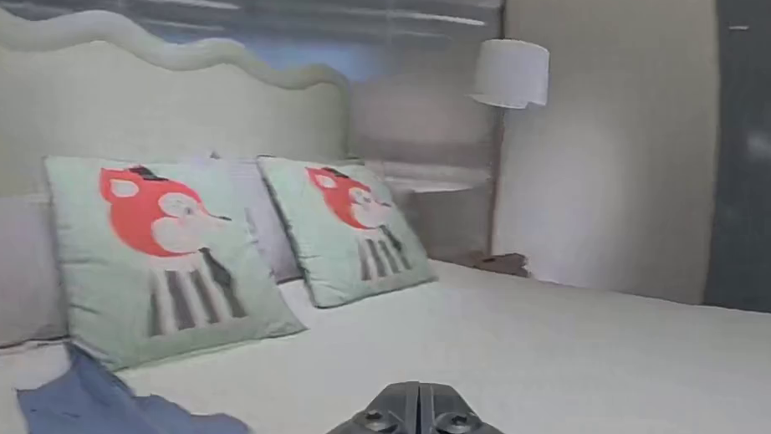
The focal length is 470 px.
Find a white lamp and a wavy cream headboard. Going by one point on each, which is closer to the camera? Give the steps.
White lamp: pixel (512, 72), depth ≈ 221.7 cm
Wavy cream headboard: pixel (89, 85), depth ≈ 93.0 cm
Comparison: 93.0 < 221.7
Closer: wavy cream headboard
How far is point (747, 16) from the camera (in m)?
2.27
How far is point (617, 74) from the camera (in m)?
2.70
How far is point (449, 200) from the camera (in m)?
2.54
